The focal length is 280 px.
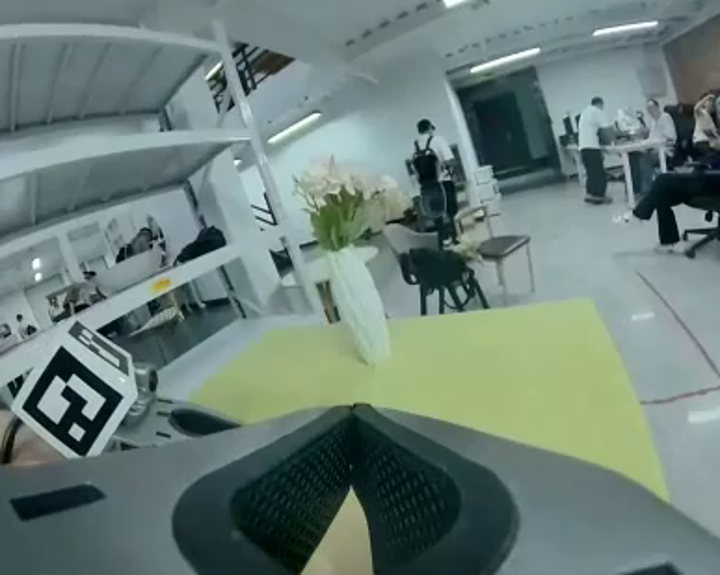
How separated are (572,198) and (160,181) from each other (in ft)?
16.731

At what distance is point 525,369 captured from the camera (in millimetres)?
370

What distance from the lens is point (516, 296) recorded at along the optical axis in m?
1.967

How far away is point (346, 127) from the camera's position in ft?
14.148

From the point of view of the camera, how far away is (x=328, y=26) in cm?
233.0

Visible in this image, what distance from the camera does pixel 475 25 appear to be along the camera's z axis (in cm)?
285.6

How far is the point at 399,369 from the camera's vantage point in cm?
47.7

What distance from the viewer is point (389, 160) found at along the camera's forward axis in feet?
14.468

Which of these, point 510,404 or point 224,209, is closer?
point 510,404

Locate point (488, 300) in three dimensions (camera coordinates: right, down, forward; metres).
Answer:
(0.973, 0.105, 2.040)

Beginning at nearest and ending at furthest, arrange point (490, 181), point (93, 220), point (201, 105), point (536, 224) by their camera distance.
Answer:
1. point (201, 105)
2. point (536, 224)
3. point (490, 181)
4. point (93, 220)

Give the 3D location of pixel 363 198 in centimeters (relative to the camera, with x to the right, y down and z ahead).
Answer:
(0.6, -12.6, 38.4)

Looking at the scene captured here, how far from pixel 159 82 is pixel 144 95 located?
0.117 metres

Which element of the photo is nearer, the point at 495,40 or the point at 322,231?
the point at 322,231

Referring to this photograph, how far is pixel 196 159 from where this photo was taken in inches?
39.20

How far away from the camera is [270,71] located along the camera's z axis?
3.654 m

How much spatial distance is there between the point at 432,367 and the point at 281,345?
410 millimetres

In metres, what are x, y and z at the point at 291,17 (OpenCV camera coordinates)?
(-0.646, -2.569, 1.980)

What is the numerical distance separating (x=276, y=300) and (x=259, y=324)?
29.2 centimetres

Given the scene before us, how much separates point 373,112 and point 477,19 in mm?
2108

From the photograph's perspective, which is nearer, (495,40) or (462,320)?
(462,320)

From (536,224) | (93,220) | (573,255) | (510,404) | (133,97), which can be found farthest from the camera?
(93,220)

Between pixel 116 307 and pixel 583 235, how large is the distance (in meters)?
3.543
